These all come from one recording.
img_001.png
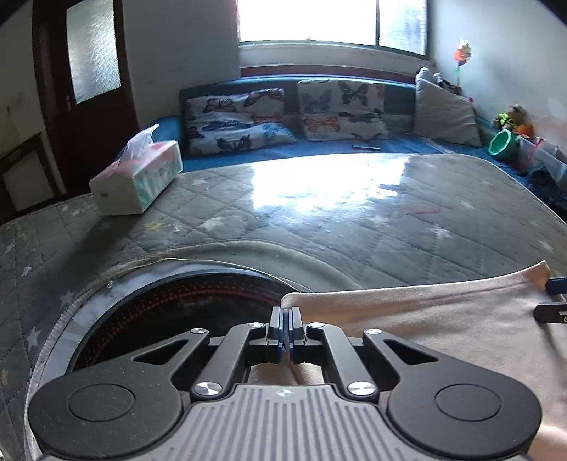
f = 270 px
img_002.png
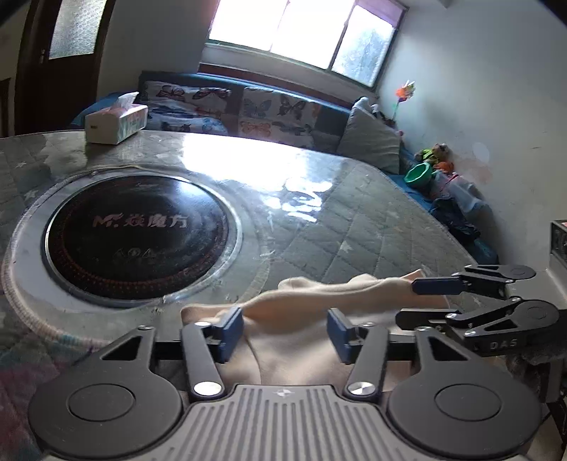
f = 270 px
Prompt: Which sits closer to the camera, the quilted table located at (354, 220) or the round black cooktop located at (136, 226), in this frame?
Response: the round black cooktop

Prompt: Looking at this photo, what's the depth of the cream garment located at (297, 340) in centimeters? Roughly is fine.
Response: around 18 centimetres

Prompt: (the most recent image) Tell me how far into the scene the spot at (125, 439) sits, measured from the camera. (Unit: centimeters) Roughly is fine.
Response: around 3 centimetres

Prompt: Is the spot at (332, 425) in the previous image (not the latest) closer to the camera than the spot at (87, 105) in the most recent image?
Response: yes

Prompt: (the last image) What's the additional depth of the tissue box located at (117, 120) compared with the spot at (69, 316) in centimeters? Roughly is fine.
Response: around 21 centimetres

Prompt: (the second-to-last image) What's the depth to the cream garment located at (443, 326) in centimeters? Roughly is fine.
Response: around 17 centimetres

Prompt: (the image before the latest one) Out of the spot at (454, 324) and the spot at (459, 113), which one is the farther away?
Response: the spot at (459, 113)

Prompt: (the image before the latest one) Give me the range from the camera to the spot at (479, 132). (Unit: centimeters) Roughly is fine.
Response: around 158 centimetres

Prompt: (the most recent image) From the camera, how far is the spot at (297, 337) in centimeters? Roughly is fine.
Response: around 19 centimetres

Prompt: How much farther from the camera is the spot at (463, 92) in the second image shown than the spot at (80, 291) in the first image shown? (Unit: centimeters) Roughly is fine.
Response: 148 centimetres

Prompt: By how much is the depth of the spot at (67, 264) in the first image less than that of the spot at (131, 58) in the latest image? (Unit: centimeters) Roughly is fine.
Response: 104 centimetres

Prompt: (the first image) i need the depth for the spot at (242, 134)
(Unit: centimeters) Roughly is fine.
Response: around 135 centimetres

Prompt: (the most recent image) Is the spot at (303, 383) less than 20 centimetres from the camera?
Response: yes

